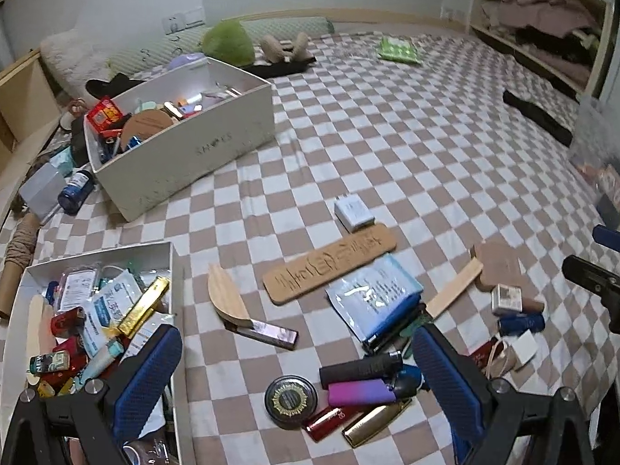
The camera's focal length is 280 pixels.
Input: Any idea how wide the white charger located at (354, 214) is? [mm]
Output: about 39 mm
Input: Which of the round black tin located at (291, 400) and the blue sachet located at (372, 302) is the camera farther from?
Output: the blue sachet
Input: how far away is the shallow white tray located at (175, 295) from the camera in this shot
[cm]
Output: about 27.7 cm
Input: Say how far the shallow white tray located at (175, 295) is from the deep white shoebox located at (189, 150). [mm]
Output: about 227 mm
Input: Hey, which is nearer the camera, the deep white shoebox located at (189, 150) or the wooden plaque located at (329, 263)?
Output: the wooden plaque
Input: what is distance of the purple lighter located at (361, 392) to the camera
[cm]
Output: about 22.3 cm
